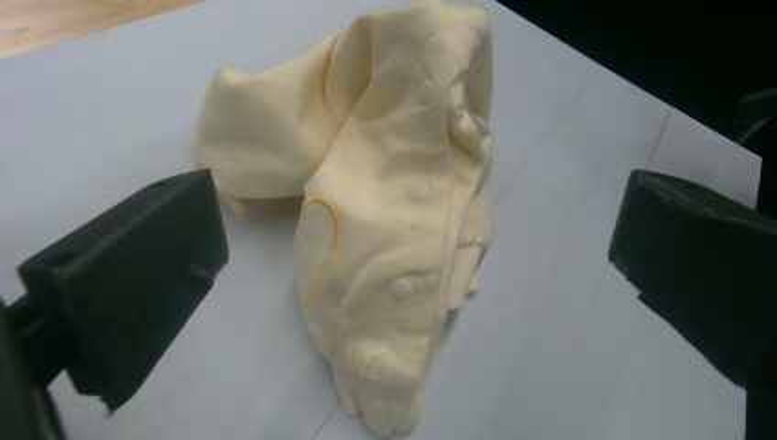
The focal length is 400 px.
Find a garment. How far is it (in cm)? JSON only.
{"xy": [352, 129], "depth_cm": 20.8}
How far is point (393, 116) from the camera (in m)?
0.181
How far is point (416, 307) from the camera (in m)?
0.161
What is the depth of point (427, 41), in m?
0.162
